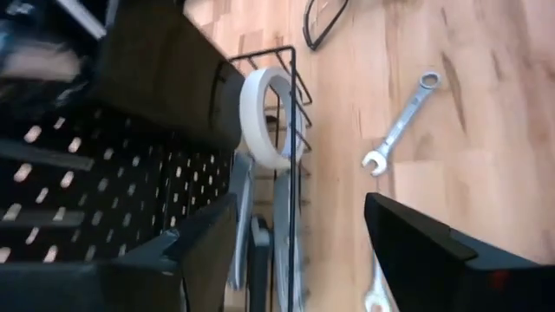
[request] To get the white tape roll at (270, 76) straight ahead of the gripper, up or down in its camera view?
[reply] up
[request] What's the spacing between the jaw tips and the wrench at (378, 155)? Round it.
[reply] 0.22 metres
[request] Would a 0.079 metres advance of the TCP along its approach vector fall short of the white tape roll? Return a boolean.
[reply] true
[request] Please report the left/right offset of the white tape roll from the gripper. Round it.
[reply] 0.02 metres to the left
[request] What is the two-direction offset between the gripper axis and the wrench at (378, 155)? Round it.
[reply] 0.10 metres to the right, then 0.05 metres down
